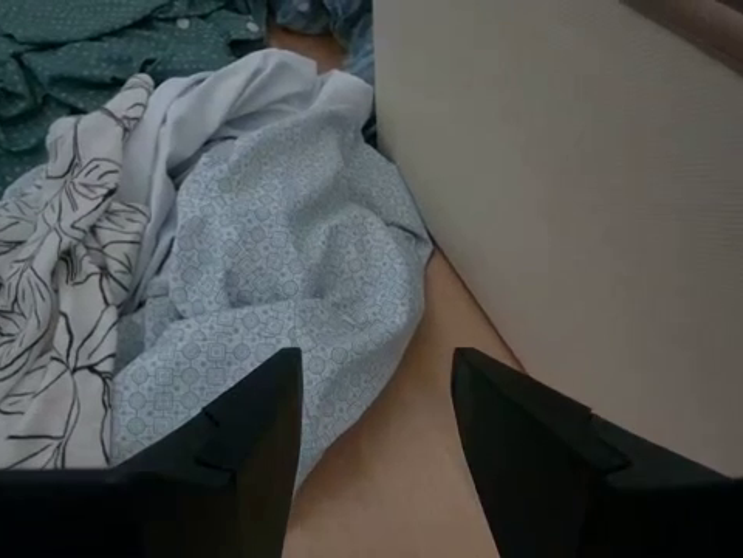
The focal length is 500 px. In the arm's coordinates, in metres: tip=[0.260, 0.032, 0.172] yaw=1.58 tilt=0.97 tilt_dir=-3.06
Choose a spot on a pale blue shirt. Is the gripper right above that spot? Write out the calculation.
Pale blue shirt: at (279, 265)
Going straight down, the gripper lands at: (388, 517)
Gap right in the picture ≈ -0.044 m
Gap up in the picture ≈ 0.096 m
Picture right, in the arm's axes = (cos(yaw), sin(yaw)) = (cos(1.58), sin(1.58)) = (-0.009, 1.000)
Picture up, in the arm's axes = (-sin(yaw), cos(yaw)) = (-1.000, -0.009)
Move = gap right × picture right + gap up × picture up = -0.044 × (-0.009, 1.000) + 0.096 × (-1.000, -0.009) = (-0.096, -0.045) m
New position = tip + move = (0.260, 0.032) + (-0.096, -0.045) = (0.164, -0.013) m
Distance to move = √((-0.096)² + (-0.045)²) = 0.106 m
Lined up (within 0.02 m)? 0.106 ≥ 0.02, so no
